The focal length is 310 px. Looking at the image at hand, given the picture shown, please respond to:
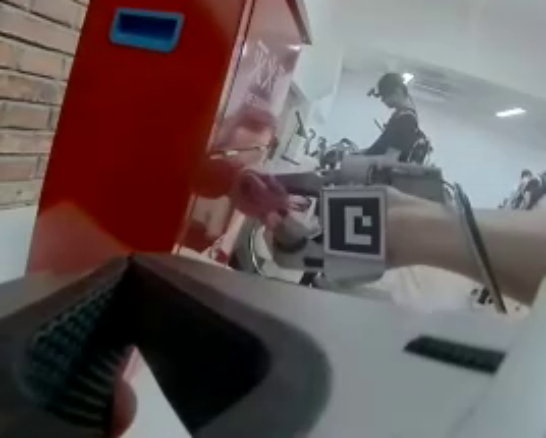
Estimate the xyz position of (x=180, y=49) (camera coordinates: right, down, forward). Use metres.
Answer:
(-0.069, -0.139, 0.226)

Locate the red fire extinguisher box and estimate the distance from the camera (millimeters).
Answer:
(159, 88), 237 millimeters

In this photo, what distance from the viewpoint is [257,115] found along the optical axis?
370mm

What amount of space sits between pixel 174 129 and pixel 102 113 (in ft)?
0.26

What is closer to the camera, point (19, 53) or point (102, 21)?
point (102, 21)

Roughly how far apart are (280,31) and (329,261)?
0.836 ft

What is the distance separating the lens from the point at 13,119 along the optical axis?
410 millimetres

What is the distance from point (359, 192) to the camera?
25.8 centimetres

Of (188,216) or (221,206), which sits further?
(221,206)

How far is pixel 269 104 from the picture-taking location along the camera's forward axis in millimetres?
409

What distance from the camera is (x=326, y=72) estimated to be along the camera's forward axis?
3.53 metres

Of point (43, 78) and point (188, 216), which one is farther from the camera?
point (43, 78)

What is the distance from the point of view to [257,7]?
9.40 inches

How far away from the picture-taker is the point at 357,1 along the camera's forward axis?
9.409 feet

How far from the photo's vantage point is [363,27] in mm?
2999

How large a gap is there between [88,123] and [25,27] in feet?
1.09

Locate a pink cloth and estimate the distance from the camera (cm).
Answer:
(253, 182), 37.6 cm

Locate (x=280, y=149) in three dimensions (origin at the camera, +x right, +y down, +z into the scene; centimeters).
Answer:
(9.1, -68.8, 326.3)

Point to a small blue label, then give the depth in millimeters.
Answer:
[143, 25], 222 millimeters

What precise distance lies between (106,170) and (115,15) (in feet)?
0.52
